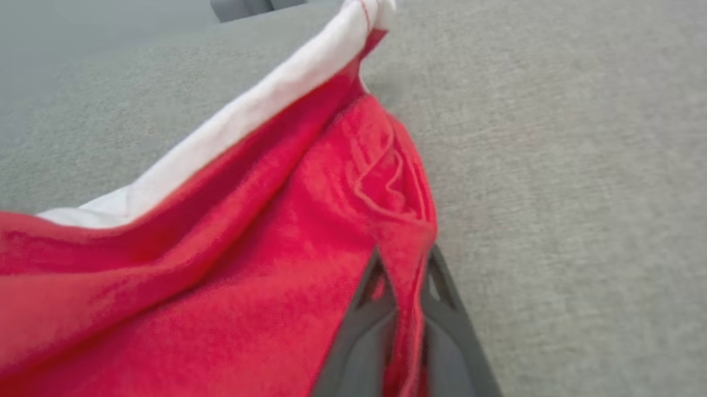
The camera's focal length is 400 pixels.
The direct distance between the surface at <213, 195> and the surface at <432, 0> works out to 0.145 m.
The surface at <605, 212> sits 0.112 m from the camera.
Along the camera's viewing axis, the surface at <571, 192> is 0.118 m out.
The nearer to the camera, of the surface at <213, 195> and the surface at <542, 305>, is the surface at <542, 305>.
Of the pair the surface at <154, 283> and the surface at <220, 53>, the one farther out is the surface at <220, 53>.
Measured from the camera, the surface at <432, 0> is 0.199 m away.
